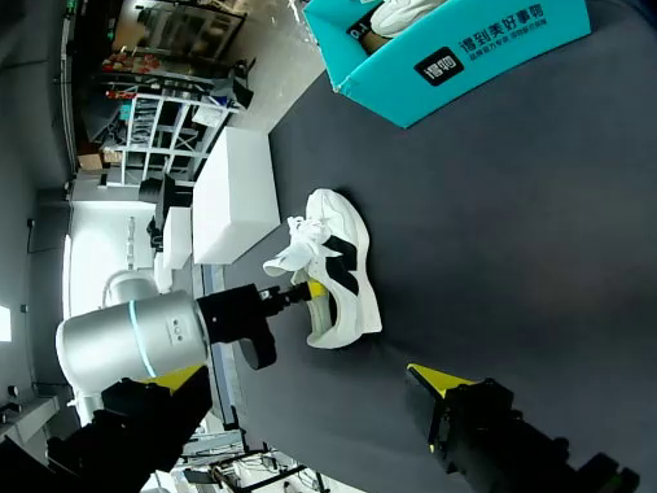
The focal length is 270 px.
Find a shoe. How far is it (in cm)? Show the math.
Location: (328, 249)
Opposite edges: (297, 217), (366, 333)
Apparent size = √((366 − 297)² + (333 − 217)²) = 135 px
Physical size ≈ 23.2 cm
Depth = focal length × physical size ÷ apparent size = 270 × 23.2 ÷ 135 = 46.4 cm
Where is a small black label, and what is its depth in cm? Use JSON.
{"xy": [442, 64], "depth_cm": 24.0}
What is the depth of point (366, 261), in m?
0.47
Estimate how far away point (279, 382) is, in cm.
72.3
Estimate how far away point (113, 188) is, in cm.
395.0
